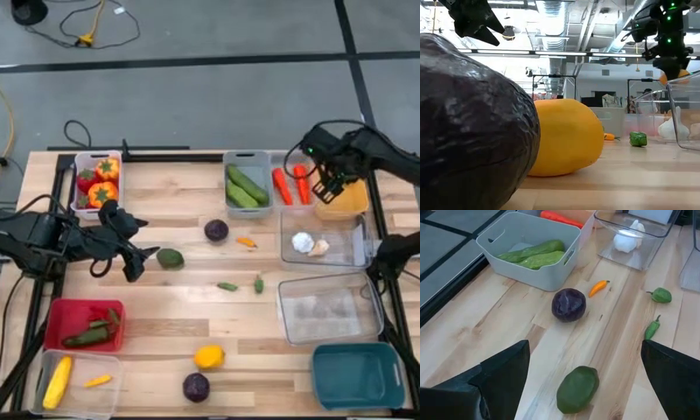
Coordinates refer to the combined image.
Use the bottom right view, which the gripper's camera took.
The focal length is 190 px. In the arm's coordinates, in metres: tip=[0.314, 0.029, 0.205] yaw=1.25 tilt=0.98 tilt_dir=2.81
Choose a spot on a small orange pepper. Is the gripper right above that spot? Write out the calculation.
Small orange pepper: pixel (598, 287)
Spot straight below the gripper: (574, 409)
Offset right in the image ~ 0.057 m
Offset up in the image ~ 0.242 m
Image right, in the arm's axes = (cos(yaw), sin(yaw)) = (cos(1.25), sin(1.25)) = (0.315, 0.949)
Image up, in the arm's axes = (-sin(yaw), cos(yaw)) = (-0.949, 0.315)
Move = offset right * image right + offset up * image up = 0.057 * (0.315, 0.949) + 0.242 * (-0.949, 0.315) = (-0.212, 0.130) m
Target = tip + move = (0.314, 0.029) + (-0.212, 0.130) = (0.102, 0.159) m
Length of the move = sqrt((-0.212)**2 + 0.130**2) = 0.249 m
Lined up (within 0.02 m)? 0.249 >= 0.02, so no
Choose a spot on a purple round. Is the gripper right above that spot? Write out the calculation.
Purple round: pixel (569, 305)
Spot straight below the gripper: (574, 409)
Offset right in the image ~ -0.007 m
Offset up in the image ~ 0.163 m
Image right, in the arm's axes = (cos(yaw), sin(yaw)) = (cos(1.25), sin(1.25)) = (0.315, 0.949)
Image up, in the arm's axes = (-sin(yaw), cos(yaw)) = (-0.949, 0.315)
Move = offset right * image right + offset up * image up = -0.007 * (0.315, 0.949) + 0.163 * (-0.949, 0.315) = (-0.157, 0.045) m
Target = tip + move = (0.314, 0.029) + (-0.157, 0.045) = (0.157, 0.074) m
Length of the move = sqrt((-0.157)**2 + 0.045**2) = 0.163 m
Lined up (within 0.02 m)? 0.163 >= 0.02, so no
